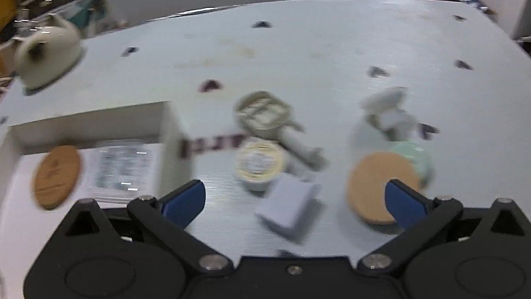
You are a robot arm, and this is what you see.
relative to the white box @ (171,138), is the round yellow-rimmed tin @ (260,162) left or right in the picture?
Answer:
Right.
Which way, right or left, should the mint lid be shifted to be centred horizontally in the image?
Answer:
Left.
vertically in the picture, does the pale blue card box @ (288,207) go down or up to reach the mint lid?
Answer:
Up.
Which vertical direction in the frame gets the pale blue card box @ (288,207) over to the white box @ (171,138)?
Answer:
Up.
Seen from the wrist camera, is moving the pale blue card box @ (288,207) toward the mint lid a move to the right or to the left?
Answer:
Right.
Is the pale blue card box @ (288,207) narrow enough for a parallel gripper with a 6cm stroke?
Answer:
Yes.
For reaching the pale blue card box @ (288,207), does the round yellow-rimmed tin @ (260,162) go up or down in the picture?
Answer:
Down.
